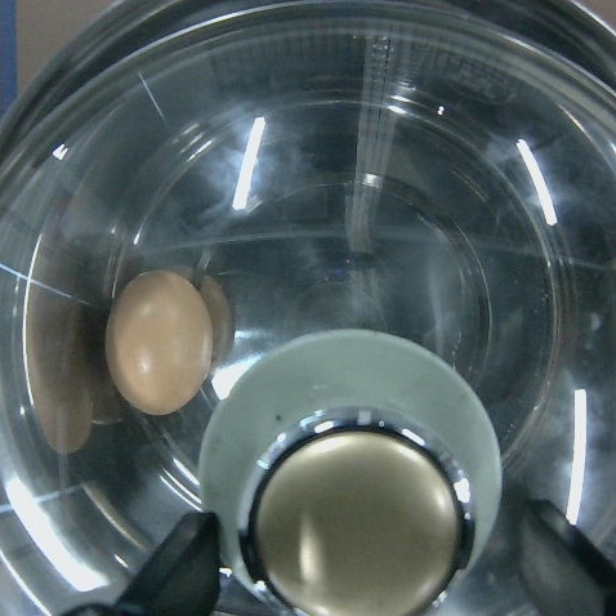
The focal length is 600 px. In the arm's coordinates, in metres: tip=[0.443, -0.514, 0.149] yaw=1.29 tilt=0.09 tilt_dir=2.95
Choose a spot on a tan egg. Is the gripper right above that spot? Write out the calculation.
Tan egg: pixel (157, 333)
Where the gripper would land: (361, 522)
Error right in the image ≈ -0.072 m
Error up in the image ≈ 0.048 m
Image right, in the arm's axes = (cos(yaw), sin(yaw)) = (cos(1.29), sin(1.29)) = (0.277, 0.961)
Image up, in the arm's axes = (-sin(yaw), cos(yaw)) = (-0.961, 0.277)
Move = error right × image right + error up × image up = -0.072 × (0.277, 0.961) + 0.048 × (-0.961, 0.277) = (-0.066, -0.056) m
New position = tip + move = (0.443, -0.514) + (-0.066, -0.056) = (0.377, -0.570) m
Distance to move = √((-0.066)² + (-0.056)²) = 0.087 m
Lined up (within 0.02 m)? 0.087 ≥ 0.02, so no
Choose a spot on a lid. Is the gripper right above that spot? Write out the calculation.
Lid: pixel (396, 170)
Where the gripper would land: (361, 522)
Error right in the image ≈ 0.024 m
Error up in the image ≈ 0.112 m
Image right, in the arm's axes = (cos(yaw), sin(yaw)) = (cos(1.29), sin(1.29)) = (0.277, 0.961)
Image up, in the arm's axes = (-sin(yaw), cos(yaw)) = (-0.961, 0.277)
Move = error right × image right + error up × image up = 0.024 × (0.277, 0.961) + 0.112 × (-0.961, 0.277) = (-0.101, 0.054) m
New position = tip + move = (0.443, -0.514) + (-0.101, 0.054) = (0.342, -0.460) m
Distance to move = √((-0.101)² + 0.054²) = 0.115 m
Lined up (within 0.02 m)? 0.115 ≥ 0.02, so no
